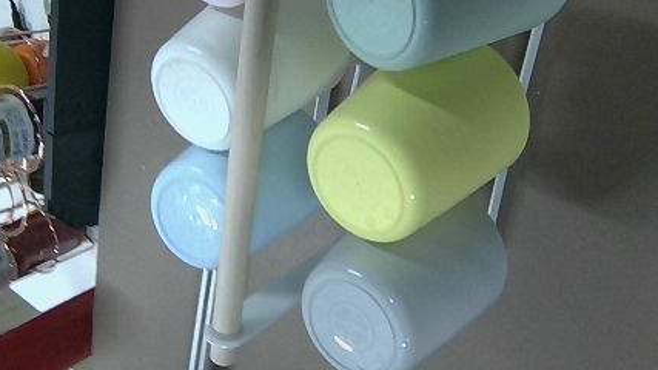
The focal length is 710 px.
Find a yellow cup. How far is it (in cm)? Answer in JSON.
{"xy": [418, 150], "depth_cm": 27.2}
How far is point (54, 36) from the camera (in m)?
0.589
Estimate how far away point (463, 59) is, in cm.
29.4
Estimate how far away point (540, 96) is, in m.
0.399
